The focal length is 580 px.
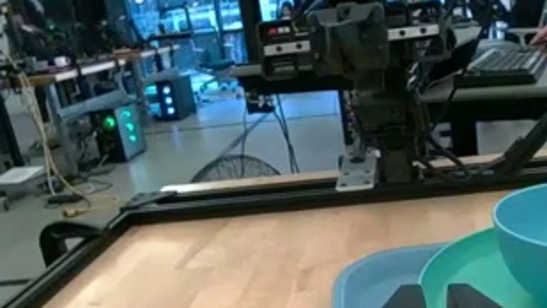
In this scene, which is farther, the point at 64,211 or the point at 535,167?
the point at 64,211

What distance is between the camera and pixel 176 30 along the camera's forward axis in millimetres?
5171

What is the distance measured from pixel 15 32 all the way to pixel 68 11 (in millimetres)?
750

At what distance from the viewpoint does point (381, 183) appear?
0.743 meters

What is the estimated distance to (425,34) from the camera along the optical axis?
1.744 ft

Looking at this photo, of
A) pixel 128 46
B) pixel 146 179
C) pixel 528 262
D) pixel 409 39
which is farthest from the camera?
pixel 128 46

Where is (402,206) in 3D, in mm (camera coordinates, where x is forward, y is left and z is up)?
(698, -162, -65)

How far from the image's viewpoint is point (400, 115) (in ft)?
2.274

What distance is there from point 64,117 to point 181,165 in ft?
2.725

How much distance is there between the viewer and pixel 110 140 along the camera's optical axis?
4.755 m

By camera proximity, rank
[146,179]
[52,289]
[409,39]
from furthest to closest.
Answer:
[146,179] → [52,289] → [409,39]

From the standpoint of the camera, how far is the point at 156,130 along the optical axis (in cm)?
587.8

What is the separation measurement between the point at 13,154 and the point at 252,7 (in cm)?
361.1

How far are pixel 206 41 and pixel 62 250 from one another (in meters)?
4.636

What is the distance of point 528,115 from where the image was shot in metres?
0.976

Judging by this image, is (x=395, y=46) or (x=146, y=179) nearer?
(x=395, y=46)

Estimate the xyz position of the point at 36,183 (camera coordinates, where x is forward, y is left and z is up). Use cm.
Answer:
(432.3, 161.5, -21.9)

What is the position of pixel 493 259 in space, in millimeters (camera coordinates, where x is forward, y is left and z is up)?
(473, -192, -92)

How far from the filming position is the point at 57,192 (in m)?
4.192

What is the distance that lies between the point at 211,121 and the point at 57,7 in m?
1.590

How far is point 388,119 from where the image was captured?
2.292 ft

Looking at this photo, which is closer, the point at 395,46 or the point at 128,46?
the point at 395,46

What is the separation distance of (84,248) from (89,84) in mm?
4363
